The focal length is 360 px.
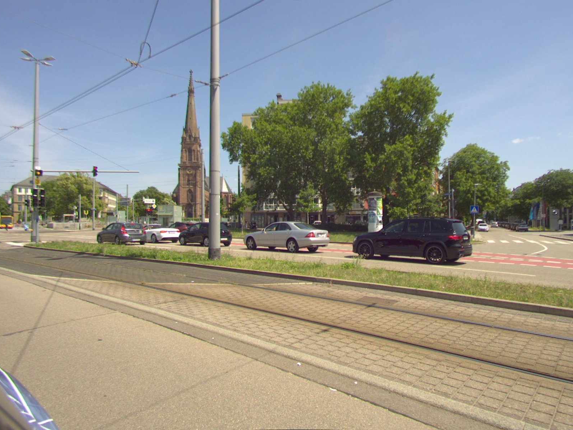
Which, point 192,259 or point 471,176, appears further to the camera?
point 471,176

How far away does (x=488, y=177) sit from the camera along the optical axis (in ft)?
224

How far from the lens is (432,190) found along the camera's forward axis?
1689 inches

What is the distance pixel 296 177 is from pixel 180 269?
35.7 m

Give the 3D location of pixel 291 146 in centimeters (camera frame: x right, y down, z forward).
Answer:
(69, -830, 4474)

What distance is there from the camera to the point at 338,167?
40.8m

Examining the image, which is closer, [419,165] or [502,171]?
[419,165]

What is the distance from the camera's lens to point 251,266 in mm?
10705

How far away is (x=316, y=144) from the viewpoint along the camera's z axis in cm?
4808

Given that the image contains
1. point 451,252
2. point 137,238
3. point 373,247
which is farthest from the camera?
point 137,238

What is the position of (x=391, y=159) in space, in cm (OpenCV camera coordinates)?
(1091, -563, 3671)

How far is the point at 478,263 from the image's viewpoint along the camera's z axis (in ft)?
43.6

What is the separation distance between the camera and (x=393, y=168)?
37.0 m

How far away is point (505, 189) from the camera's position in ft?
227

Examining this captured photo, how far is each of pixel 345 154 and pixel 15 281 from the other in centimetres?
3676

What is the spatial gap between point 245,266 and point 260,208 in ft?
167

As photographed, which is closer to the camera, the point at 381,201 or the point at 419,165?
the point at 381,201

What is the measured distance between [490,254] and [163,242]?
68.0ft

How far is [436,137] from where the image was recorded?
4168 centimetres

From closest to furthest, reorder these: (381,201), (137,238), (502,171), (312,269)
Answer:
1. (312,269)
2. (137,238)
3. (381,201)
4. (502,171)

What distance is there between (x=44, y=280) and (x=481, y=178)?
236 ft

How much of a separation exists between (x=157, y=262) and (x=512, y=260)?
1410 centimetres

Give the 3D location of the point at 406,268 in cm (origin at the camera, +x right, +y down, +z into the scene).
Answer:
(383, 167, 1128)
